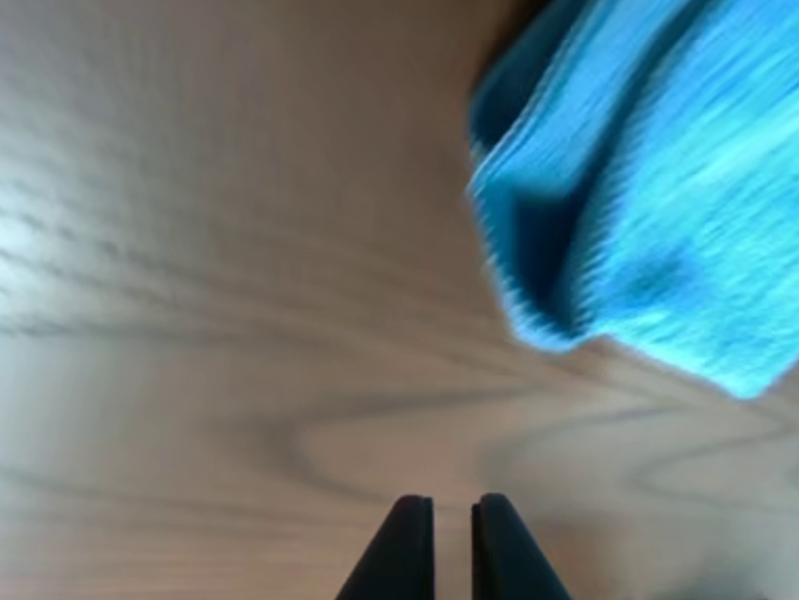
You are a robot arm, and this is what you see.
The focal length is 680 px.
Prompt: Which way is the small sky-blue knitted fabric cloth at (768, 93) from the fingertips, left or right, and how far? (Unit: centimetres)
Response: Right 7.3 centimetres.

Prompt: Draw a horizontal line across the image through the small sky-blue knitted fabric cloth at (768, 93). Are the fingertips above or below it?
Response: Below.

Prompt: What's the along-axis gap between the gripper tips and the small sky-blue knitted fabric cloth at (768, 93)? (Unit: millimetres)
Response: 83 millimetres.

